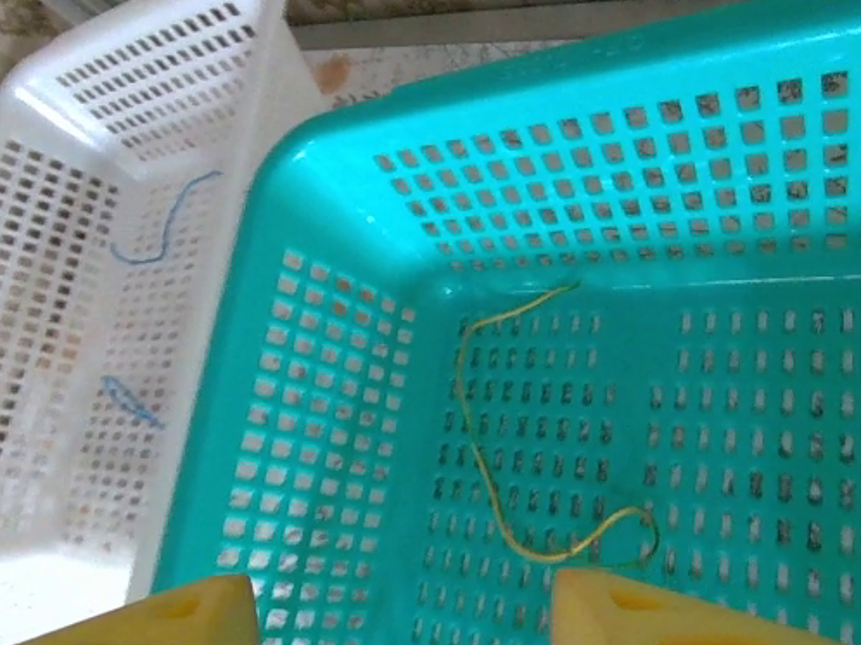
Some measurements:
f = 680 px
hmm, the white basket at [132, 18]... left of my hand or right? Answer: Going by the photo, left.
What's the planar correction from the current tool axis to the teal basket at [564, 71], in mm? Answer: The gripper should go 52mm right and 61mm up.
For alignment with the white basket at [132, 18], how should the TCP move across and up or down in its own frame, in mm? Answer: The gripper should go 148mm left and 80mm up.
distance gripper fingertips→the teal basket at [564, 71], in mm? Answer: Close to 172mm.
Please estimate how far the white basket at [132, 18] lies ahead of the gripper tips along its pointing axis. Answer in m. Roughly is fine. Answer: Something like 0.35m.
